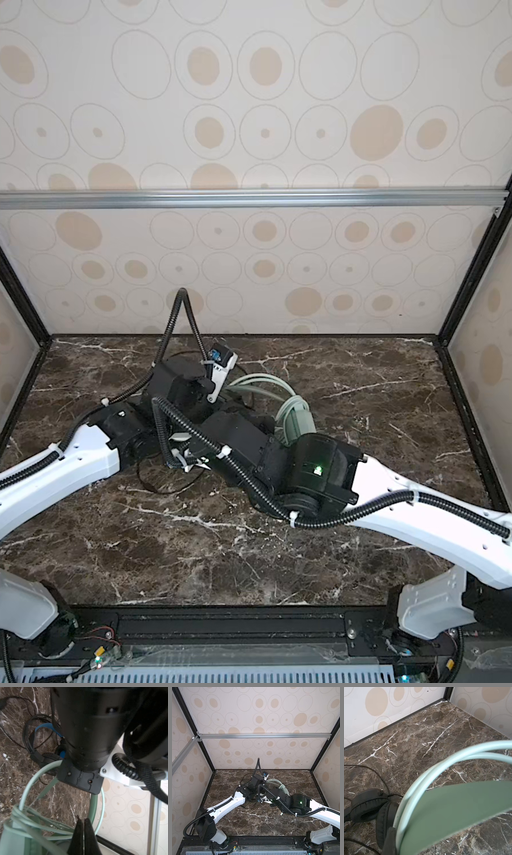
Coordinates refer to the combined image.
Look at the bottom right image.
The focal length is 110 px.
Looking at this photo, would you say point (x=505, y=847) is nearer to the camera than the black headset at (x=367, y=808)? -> No
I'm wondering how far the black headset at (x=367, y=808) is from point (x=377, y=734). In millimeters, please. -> Straight line: 343 mm.
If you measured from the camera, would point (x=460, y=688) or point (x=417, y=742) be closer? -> Point (x=417, y=742) is nearer.
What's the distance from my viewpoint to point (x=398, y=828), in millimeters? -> It's about 72 mm away.
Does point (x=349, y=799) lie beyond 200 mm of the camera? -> Yes
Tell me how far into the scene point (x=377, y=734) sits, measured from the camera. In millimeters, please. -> I'd say 458 mm.
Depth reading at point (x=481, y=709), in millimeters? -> Roughly 641 mm.
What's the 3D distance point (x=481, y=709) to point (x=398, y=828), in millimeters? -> approx 708 mm
